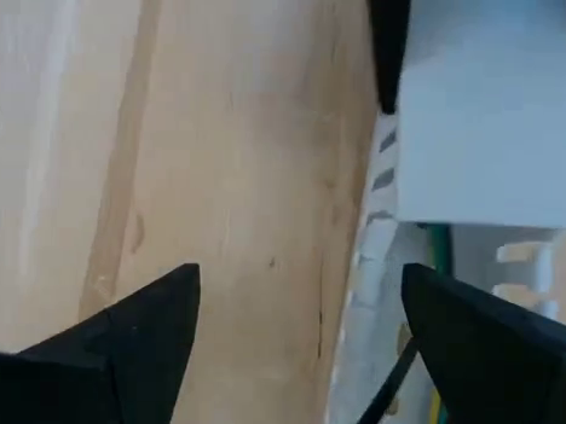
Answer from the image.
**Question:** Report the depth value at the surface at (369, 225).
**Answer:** About 15.1 cm

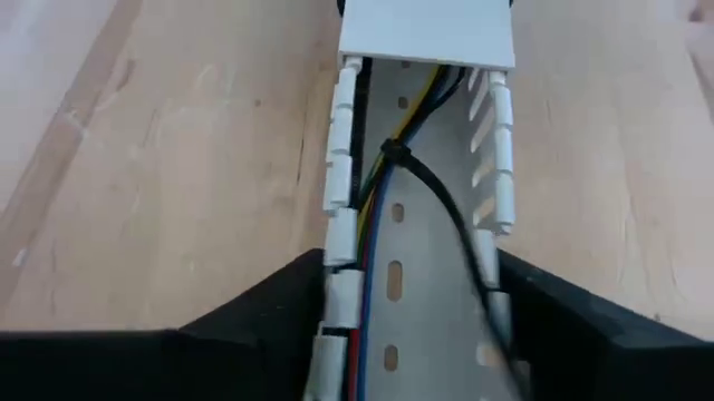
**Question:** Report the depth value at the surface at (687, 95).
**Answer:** About 15.7 cm

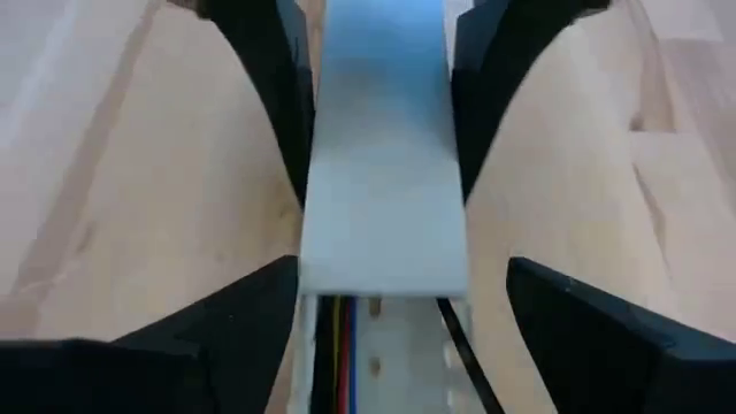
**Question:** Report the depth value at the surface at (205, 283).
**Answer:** About 15.5 cm

